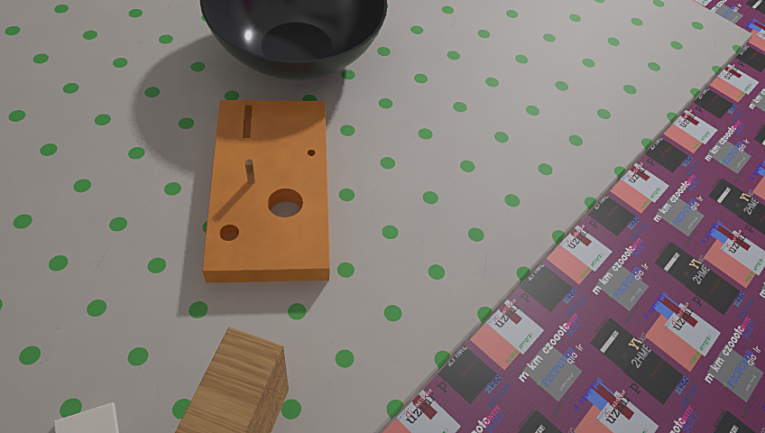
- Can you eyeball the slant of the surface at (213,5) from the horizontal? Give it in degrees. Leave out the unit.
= 66
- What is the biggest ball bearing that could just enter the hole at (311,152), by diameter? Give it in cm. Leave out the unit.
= 0.8
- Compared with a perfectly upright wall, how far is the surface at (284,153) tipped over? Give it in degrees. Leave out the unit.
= 90
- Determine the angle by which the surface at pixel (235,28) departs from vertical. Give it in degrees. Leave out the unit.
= 45
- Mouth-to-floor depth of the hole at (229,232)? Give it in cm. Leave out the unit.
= 1.2
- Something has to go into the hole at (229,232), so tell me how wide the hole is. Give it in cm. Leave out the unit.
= 1.7
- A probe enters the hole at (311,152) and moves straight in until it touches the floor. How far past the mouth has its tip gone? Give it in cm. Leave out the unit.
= 0.9
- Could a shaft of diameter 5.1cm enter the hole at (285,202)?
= no
